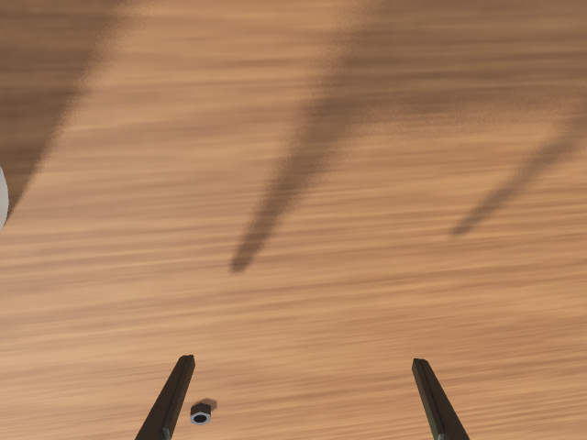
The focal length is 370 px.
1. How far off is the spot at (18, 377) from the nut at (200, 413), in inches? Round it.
3 in
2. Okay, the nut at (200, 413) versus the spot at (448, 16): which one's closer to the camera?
The spot at (448, 16)
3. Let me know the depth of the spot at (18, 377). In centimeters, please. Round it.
16 cm
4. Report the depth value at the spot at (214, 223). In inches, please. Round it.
5 in
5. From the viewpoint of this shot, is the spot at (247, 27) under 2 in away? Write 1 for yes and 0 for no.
0
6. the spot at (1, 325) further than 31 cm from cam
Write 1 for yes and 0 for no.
0
